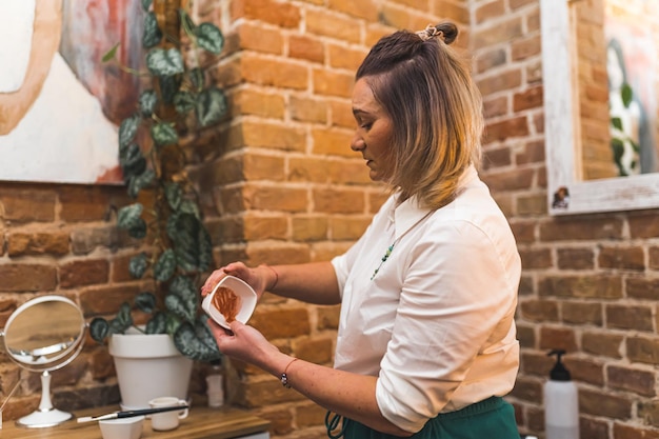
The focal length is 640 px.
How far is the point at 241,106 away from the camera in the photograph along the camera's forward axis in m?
1.86

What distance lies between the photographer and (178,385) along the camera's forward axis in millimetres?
1812

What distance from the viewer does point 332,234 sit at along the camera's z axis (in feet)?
6.64

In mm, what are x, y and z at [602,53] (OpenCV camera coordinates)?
(859, -523, 2006)

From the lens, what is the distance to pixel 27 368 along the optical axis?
1.68 m

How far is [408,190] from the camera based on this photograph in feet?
4.35

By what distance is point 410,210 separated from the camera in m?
1.34

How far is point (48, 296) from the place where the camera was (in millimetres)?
1731

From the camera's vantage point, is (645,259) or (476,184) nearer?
(476,184)

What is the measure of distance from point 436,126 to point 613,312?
3.48 feet

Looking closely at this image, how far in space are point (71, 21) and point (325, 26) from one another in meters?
0.77

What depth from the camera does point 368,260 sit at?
4.67 feet

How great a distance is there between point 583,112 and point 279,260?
108 centimetres

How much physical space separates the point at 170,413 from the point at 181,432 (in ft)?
0.18

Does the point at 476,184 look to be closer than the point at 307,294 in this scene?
Yes

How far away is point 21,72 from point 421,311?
4.40ft

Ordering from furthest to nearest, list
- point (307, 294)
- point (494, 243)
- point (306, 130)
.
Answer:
1. point (306, 130)
2. point (307, 294)
3. point (494, 243)

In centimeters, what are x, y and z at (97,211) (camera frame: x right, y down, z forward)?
(-71, -3, 194)

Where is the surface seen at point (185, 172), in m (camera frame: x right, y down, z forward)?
(-0.45, -0.15, 2.02)

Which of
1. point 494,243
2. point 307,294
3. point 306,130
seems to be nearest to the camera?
point 494,243

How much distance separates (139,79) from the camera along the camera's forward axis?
2.01 metres

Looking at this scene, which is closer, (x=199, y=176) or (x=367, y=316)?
(x=367, y=316)

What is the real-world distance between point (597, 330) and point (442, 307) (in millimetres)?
1080
